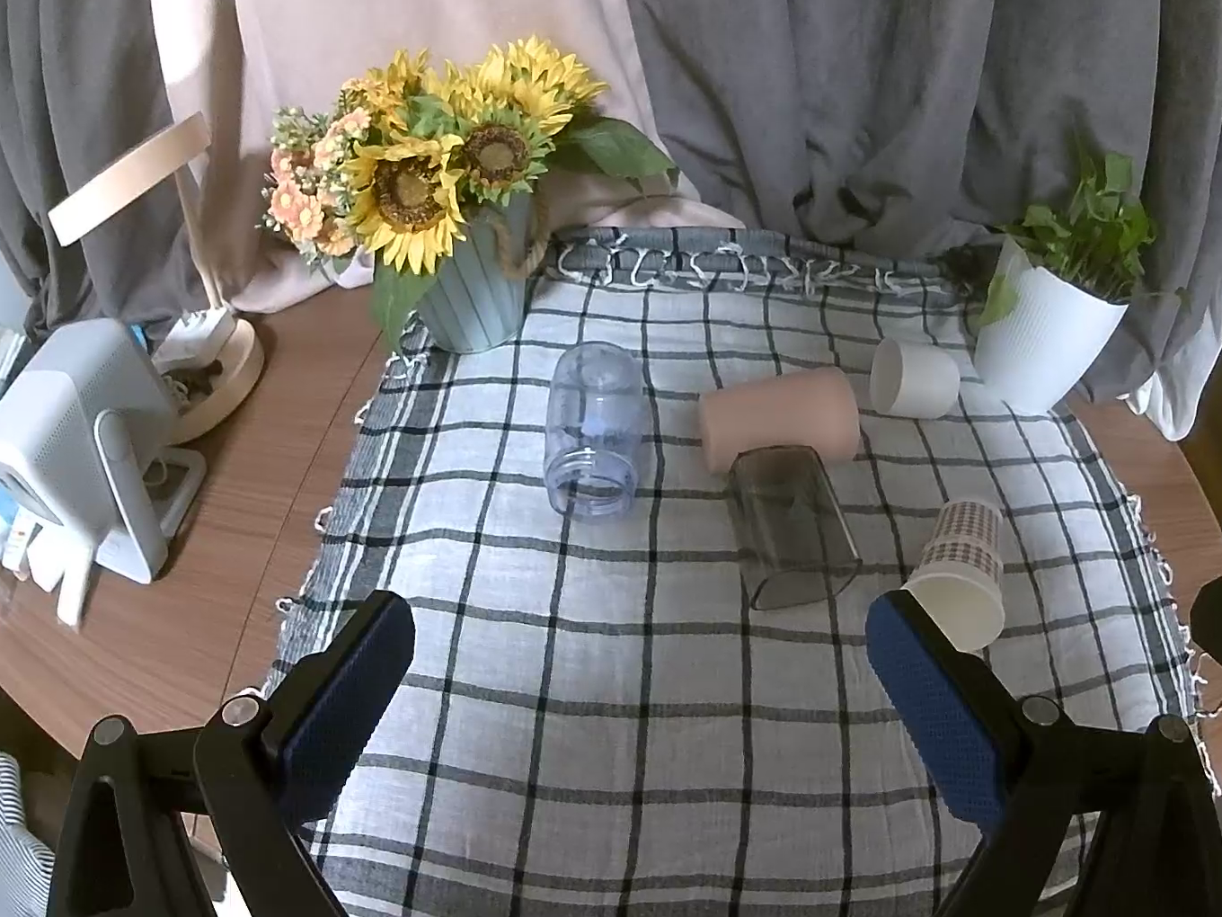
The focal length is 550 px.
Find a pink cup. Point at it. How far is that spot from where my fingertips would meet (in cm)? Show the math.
Where the fingertips would meet: pixel (638, 582), depth ≈ 13.1 cm
Pink cup: pixel (779, 417), depth ≈ 37.4 cm
Ahead = object depth − fingertip depth = 37.4 − 13.1 = 24.3 cm
Right of the fingertips ≈ 9.7 cm
Down from the fingertips ≈ -4.9 cm
Distance = √(ahead² + right² + down²) = √(24.3² + 9.7² + (-4.9)²) = 26.6 cm
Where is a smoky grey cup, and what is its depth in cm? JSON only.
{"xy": [791, 525], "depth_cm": 32.0}
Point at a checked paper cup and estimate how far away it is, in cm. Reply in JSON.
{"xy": [961, 570], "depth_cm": 28.2}
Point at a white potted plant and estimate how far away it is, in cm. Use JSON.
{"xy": [1047, 341], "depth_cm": 40.0}
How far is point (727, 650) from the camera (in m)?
0.324
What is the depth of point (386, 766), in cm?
26.4
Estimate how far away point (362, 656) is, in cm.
8.3
